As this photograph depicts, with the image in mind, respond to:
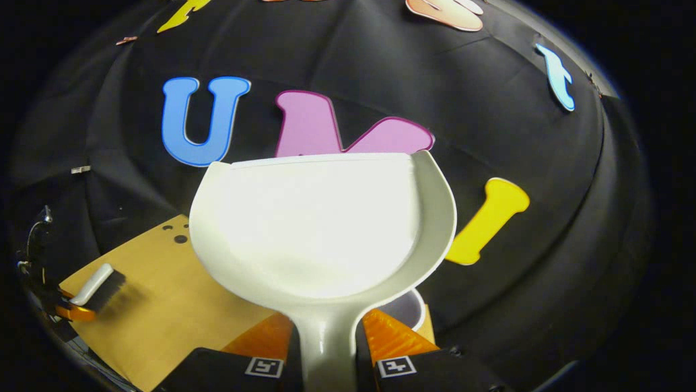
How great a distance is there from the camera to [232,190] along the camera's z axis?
0.175m

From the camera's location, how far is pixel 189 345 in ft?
0.782

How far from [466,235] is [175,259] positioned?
0.776 m

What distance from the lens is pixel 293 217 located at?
0.167 m

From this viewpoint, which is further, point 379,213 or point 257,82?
point 257,82

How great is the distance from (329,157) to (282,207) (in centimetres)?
6.5

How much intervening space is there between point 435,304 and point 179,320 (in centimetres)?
68.9

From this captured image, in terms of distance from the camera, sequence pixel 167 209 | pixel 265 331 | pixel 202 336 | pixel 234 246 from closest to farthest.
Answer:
pixel 265 331 → pixel 234 246 → pixel 202 336 → pixel 167 209

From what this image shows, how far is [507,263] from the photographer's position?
1.432 ft

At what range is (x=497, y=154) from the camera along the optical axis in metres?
0.367

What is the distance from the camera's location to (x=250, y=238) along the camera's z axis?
158 millimetres

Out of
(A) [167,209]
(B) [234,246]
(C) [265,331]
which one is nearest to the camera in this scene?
(C) [265,331]

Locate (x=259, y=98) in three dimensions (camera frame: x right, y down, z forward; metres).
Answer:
(-0.184, -0.245, 0.393)

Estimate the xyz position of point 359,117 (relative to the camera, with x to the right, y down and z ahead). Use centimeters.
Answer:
(2.4, -17.2, 39.1)

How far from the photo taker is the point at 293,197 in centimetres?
17.4

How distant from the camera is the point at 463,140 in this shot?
37.2 cm

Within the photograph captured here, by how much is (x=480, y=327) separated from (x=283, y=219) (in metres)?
0.720

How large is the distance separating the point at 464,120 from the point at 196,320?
0.737 metres

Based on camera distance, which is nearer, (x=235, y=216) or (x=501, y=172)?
(x=235, y=216)

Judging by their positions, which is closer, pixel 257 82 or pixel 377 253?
pixel 377 253

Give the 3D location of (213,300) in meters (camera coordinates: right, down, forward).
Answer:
(-0.321, 0.284, 0.385)

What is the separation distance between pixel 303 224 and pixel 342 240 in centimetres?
3.3

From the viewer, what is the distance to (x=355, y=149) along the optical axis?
41.7cm
